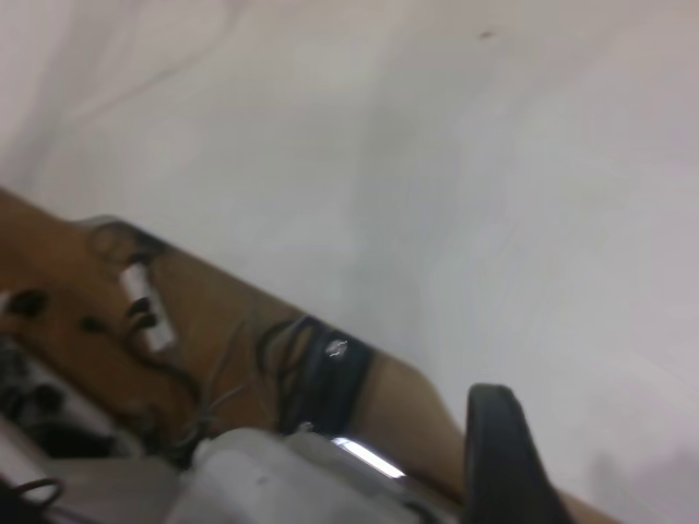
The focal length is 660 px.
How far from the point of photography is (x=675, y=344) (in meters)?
0.397

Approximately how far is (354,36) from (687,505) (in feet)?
1.320

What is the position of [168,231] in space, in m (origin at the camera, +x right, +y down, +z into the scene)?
(-0.149, -0.030, 0.566)

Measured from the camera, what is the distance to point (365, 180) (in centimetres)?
50.3

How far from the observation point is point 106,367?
1.729m

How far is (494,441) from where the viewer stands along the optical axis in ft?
0.332

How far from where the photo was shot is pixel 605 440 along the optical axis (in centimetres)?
40.0

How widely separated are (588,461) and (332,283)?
20.8cm

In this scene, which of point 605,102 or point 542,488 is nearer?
point 542,488

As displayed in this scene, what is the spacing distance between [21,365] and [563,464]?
58.15 inches

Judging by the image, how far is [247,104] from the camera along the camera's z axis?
22.21 inches

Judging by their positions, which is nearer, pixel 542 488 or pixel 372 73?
pixel 542 488

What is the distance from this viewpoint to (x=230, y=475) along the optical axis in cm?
91.3

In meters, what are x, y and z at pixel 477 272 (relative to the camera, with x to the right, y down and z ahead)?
(0.092, 0.003, 0.453)

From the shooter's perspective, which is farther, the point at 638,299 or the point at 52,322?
the point at 52,322

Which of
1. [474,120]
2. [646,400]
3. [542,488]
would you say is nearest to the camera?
[542,488]

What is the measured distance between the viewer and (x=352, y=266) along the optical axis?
0.491 meters

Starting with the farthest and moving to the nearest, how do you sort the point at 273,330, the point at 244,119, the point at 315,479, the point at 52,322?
the point at 52,322 > the point at 273,330 > the point at 315,479 > the point at 244,119

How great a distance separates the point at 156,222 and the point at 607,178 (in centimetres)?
36.1

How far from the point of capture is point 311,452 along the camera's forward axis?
0.981m

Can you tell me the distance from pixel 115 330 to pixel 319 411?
642 mm

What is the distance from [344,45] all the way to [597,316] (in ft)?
0.947

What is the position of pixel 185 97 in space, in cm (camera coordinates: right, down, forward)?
(-14.1, -15.1, 59.3)
